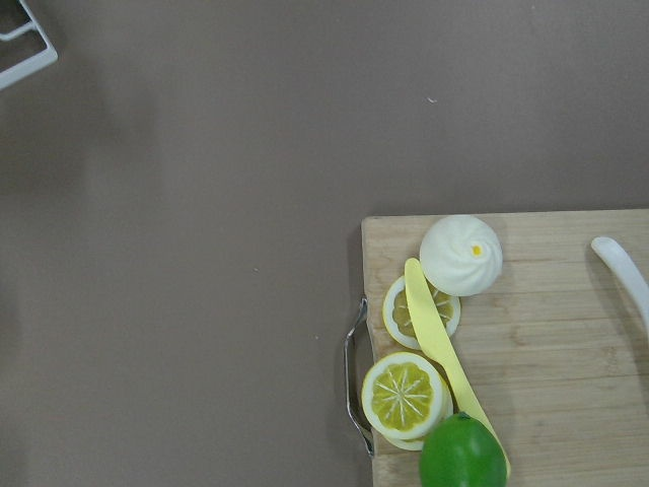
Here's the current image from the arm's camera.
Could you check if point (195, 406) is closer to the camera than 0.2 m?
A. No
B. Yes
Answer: A
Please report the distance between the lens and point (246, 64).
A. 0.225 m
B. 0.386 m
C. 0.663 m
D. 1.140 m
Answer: B
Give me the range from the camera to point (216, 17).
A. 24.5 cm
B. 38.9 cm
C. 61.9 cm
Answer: B
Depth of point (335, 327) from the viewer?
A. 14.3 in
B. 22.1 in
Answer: A
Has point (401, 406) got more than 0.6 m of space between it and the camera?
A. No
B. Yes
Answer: A
